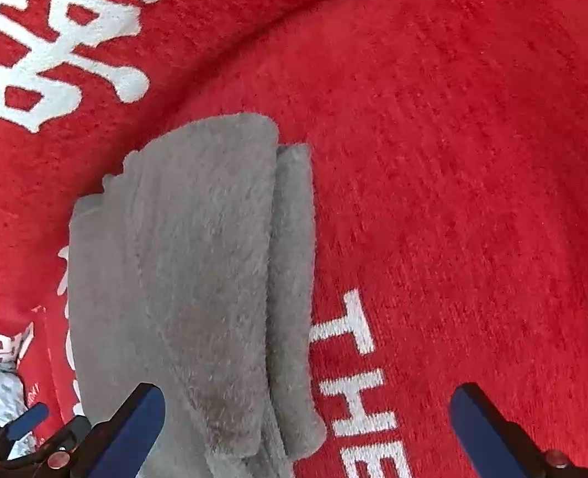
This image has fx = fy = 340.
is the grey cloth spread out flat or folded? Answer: it's loosely folded over itself.
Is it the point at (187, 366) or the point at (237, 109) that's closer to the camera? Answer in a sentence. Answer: Between the point at (237, 109) and the point at (187, 366), the nearer to the camera turns out to be the point at (187, 366).
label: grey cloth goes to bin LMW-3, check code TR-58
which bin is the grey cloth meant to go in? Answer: bin LMW-3
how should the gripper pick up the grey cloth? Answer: pinch a raised fold and lift gently
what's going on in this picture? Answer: a soft grey cloth is lying on a fuzzy red fabric with white lettering, with the dark tips of a gripper at the bottom edge.
